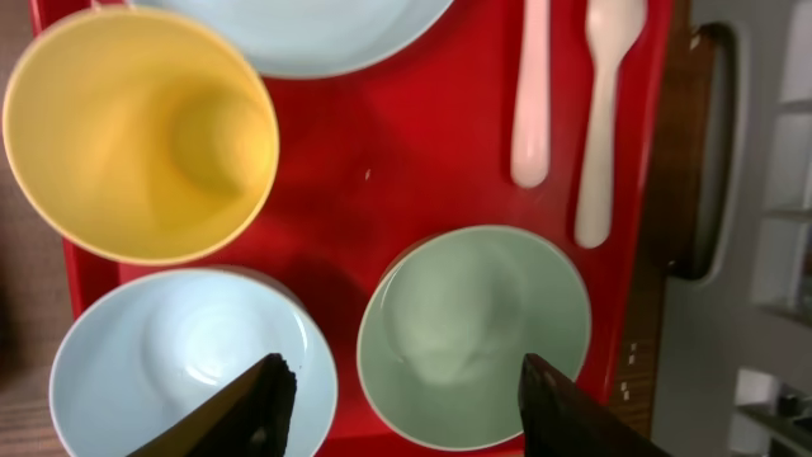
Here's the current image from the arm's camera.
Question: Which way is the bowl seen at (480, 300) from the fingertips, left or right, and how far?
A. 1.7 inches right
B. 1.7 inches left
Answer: A. 1.7 inches right

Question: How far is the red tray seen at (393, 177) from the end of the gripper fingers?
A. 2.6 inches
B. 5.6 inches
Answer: B. 5.6 inches

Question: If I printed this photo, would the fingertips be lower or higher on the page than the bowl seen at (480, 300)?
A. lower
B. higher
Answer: A. lower

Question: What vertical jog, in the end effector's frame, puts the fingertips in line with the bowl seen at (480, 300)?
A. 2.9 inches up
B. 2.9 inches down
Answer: B. 2.9 inches down

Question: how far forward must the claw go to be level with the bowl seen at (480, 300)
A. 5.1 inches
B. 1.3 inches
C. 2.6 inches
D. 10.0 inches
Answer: A. 5.1 inches

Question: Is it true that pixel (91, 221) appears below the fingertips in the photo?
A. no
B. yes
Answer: A. no

